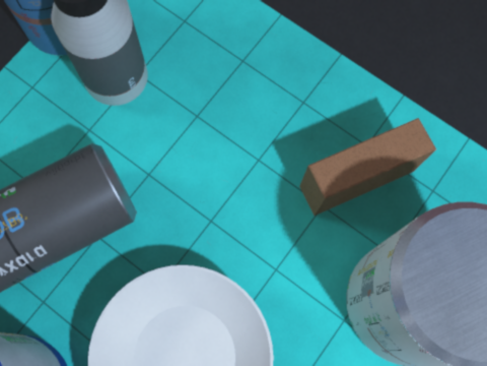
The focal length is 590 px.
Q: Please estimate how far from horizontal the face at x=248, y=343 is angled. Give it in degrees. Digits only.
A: 55
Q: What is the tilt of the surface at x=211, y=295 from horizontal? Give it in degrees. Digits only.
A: 56
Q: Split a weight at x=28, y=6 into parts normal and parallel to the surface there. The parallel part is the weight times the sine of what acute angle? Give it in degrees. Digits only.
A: 90
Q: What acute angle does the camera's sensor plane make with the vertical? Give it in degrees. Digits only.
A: 74
